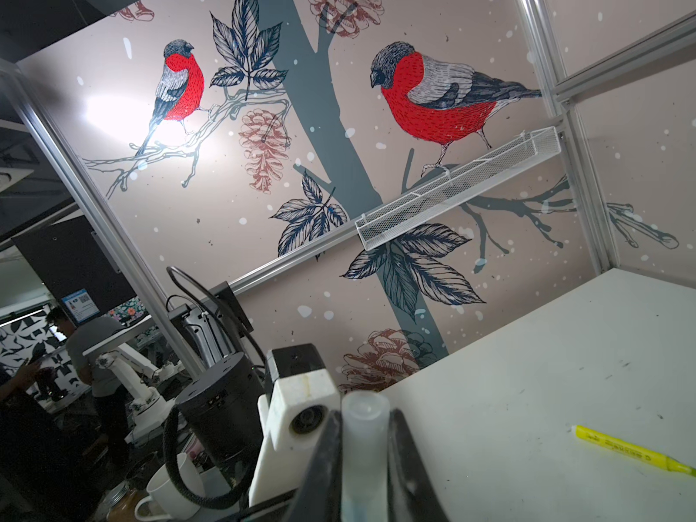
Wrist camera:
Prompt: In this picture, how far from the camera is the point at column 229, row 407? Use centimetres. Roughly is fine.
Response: It's 22 centimetres away.

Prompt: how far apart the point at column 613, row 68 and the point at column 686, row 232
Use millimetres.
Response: That's roughly 325 millimetres.

